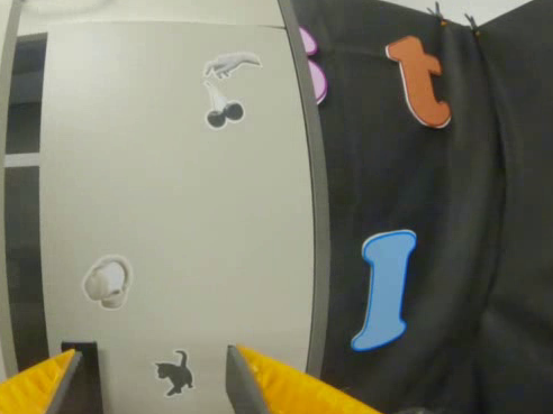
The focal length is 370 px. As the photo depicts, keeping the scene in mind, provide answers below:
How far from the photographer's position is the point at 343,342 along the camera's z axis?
77.0 cm

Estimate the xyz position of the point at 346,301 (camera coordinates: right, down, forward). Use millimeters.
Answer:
(164, 226, 760)

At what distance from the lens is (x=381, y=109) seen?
2.521 ft

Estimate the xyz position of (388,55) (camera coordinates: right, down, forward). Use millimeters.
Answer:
(299, -395, 780)

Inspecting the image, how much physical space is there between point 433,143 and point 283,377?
0.821m

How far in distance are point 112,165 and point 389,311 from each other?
2.395 ft

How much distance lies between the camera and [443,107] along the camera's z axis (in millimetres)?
825

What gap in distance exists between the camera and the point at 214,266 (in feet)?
0.969

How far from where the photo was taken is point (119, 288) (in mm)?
268

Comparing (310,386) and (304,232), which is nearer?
(310,386)

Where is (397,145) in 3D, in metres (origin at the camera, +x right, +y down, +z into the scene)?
(0.282, -0.150, 0.782)

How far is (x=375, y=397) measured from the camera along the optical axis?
81.0 cm

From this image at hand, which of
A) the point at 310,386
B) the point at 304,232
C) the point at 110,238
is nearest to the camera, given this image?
the point at 310,386

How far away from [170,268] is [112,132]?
140 mm

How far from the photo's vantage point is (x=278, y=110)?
0.328 m

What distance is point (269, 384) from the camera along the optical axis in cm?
12.4

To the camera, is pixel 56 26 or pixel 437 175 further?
pixel 437 175

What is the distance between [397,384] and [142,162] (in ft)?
2.956

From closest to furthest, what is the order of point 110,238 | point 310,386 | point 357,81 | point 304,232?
1. point 310,386
2. point 110,238
3. point 304,232
4. point 357,81

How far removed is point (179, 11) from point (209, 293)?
0.330m

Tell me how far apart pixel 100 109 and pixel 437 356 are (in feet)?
3.244

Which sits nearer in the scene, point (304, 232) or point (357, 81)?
point (304, 232)

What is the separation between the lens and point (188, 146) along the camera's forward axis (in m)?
0.296
